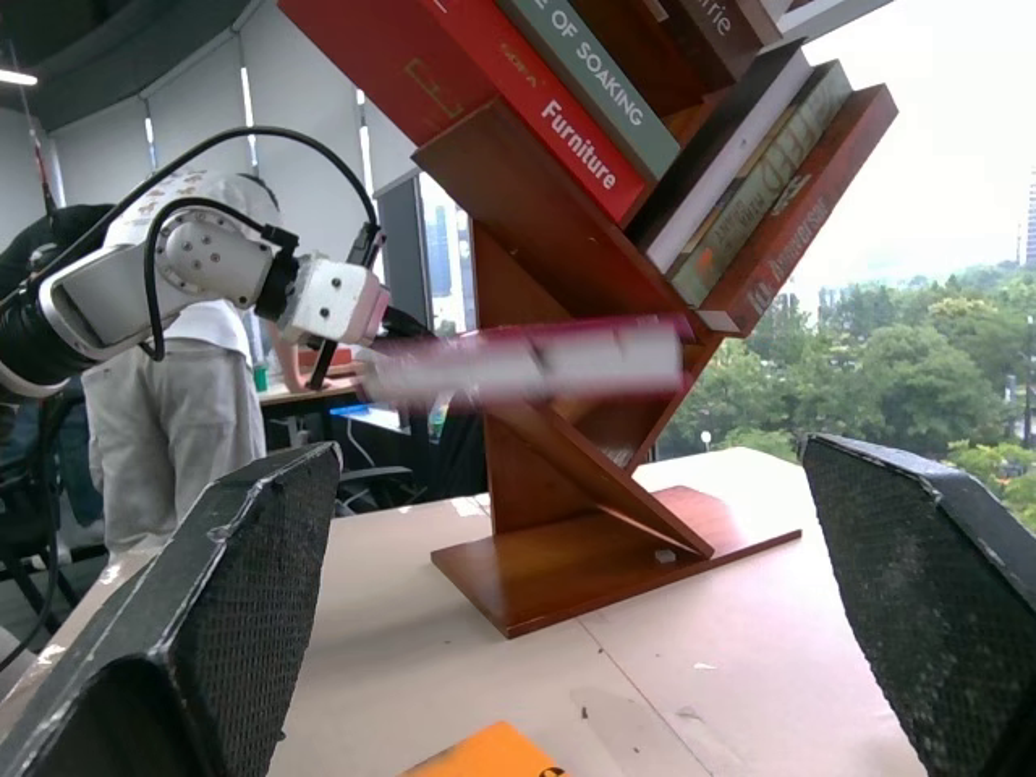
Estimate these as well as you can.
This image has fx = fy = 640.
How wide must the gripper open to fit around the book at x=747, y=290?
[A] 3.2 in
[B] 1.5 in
B
